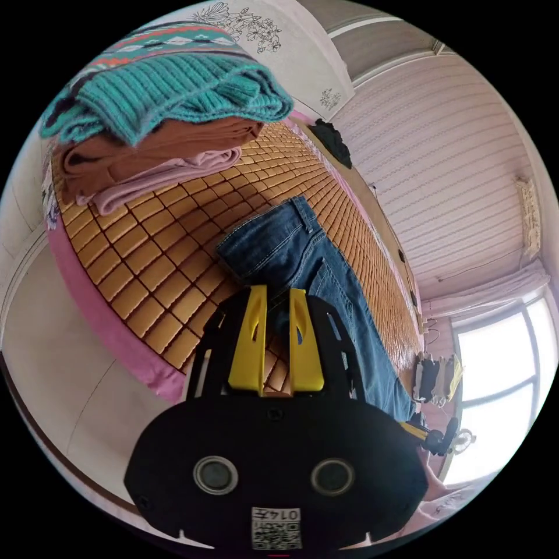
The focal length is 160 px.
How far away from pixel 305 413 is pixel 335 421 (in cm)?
1.0

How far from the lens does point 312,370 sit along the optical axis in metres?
0.067

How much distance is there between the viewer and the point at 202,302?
0.454 feet

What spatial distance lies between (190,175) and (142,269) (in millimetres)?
131

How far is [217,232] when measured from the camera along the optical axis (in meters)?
0.168

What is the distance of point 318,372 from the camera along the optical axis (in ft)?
0.215

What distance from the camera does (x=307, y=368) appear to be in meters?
0.067

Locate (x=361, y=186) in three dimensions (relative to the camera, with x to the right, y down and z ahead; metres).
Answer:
(0.452, -0.575, 0.787)

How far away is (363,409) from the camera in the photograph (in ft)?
0.148

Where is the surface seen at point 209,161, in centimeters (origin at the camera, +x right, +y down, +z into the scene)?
(-9.9, -16.7, 17.0)

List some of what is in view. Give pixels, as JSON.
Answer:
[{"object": "teal knit sweater", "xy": [174, 93]}, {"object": "blue denim jeans", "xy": [326, 279]}, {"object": "pink-edged bed", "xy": [110, 326]}]

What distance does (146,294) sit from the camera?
0.107 m

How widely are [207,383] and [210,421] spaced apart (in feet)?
0.063

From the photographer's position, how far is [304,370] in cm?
6.7

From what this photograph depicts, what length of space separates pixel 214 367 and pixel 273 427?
3.7 cm
